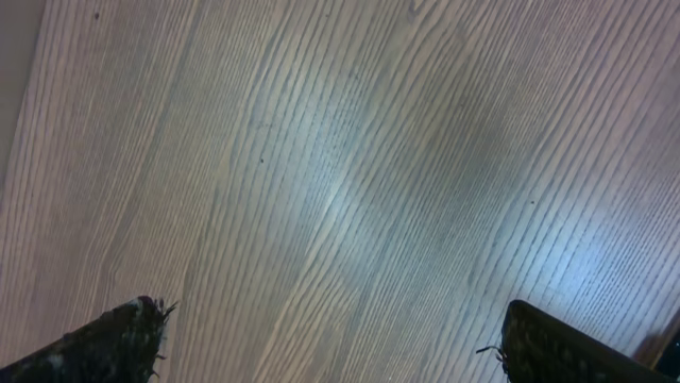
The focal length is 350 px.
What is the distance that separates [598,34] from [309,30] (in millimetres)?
269

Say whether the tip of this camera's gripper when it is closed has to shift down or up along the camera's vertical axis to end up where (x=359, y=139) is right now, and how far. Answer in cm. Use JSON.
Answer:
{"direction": "up", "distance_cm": 8.6}

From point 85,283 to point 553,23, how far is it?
58.5cm

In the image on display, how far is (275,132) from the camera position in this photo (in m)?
0.36

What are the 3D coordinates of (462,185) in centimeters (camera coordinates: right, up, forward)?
(12.6, 0.4, 34.6)

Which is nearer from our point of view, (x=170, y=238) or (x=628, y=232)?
(x=628, y=232)

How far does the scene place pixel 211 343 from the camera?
0.41 m

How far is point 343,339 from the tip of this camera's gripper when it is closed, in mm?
319

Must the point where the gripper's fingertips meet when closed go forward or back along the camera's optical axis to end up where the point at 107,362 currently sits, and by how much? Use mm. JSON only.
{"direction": "back", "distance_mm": 22}

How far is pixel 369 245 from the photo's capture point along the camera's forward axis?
367mm

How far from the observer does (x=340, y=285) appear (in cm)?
37.7

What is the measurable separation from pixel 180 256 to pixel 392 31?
0.34m

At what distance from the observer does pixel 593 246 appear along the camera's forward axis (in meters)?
0.34

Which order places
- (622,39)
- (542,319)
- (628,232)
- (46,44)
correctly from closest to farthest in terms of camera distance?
1. (542,319)
2. (622,39)
3. (628,232)
4. (46,44)

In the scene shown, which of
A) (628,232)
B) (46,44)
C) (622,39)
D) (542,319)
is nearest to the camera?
(542,319)

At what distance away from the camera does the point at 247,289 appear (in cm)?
39.2

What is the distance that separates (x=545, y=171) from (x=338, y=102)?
215mm

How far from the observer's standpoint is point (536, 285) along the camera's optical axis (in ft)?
1.15

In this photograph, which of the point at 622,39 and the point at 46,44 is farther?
the point at 46,44

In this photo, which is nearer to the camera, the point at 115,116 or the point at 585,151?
the point at 585,151

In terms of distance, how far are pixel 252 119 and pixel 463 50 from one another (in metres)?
0.22

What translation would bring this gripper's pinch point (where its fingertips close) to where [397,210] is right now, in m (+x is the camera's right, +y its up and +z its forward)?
(0.063, 0.014, 0.263)

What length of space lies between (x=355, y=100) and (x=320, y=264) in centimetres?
17.8

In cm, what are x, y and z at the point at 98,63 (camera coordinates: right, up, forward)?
(-26.5, 14.1, 37.9)

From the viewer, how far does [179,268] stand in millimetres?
400

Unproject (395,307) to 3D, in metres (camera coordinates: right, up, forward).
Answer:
(0.064, -0.127, 0.372)

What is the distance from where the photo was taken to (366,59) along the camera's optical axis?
34.2cm
